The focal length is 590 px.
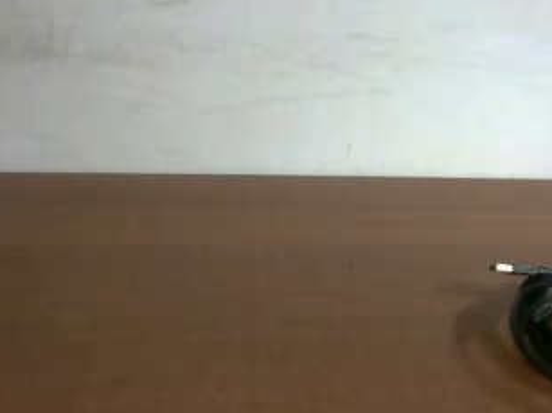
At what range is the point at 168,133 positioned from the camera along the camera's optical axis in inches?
24.20

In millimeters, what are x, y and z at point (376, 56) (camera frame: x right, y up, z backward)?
(101, 149, -591)

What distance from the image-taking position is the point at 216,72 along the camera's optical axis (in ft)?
1.937

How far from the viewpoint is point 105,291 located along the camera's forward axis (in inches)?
16.95

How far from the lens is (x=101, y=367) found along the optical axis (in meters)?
0.356

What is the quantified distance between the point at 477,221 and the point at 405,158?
122mm

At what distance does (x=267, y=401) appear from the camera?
334 millimetres

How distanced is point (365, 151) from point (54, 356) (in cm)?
39.0

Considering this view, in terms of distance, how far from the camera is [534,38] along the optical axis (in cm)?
59.0

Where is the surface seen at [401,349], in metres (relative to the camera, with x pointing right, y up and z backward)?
(0.084, -0.095, -0.380)

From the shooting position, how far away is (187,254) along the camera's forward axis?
483mm

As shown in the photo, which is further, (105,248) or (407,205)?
(407,205)

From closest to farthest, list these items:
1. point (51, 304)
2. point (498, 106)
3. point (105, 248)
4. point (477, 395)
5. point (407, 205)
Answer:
point (477, 395) → point (51, 304) → point (105, 248) → point (407, 205) → point (498, 106)

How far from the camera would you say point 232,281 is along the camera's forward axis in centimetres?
44.8

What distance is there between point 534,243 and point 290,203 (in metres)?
0.230

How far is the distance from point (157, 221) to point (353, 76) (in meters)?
0.245

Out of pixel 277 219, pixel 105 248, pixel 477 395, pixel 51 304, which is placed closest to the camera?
pixel 477 395

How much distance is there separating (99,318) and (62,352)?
0.040 metres

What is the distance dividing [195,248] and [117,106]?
0.197 meters

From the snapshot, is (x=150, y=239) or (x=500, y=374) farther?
(x=150, y=239)

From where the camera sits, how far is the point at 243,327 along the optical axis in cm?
39.5

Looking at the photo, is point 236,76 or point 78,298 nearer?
point 78,298

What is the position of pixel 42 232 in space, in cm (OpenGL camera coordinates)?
(-19.9, -2.3, -50.6)
